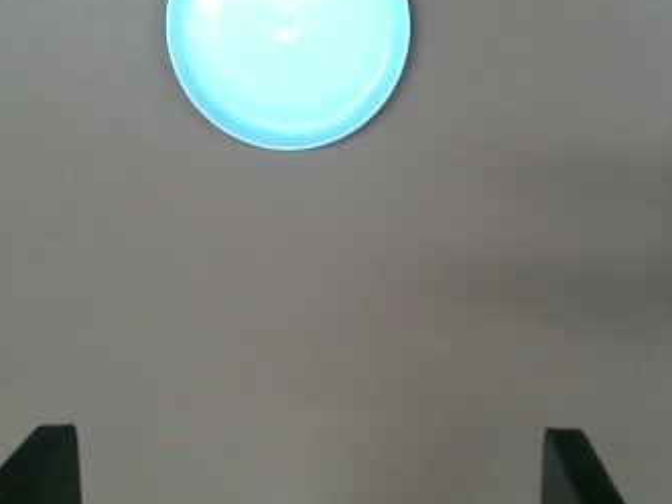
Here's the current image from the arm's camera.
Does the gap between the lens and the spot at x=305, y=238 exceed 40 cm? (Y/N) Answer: Y.
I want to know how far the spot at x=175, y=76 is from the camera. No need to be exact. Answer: 62 cm.
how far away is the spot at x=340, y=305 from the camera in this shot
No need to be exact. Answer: 65 cm.
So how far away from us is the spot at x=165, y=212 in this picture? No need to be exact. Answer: 64 cm.
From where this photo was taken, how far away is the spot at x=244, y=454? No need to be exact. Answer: 69 cm.
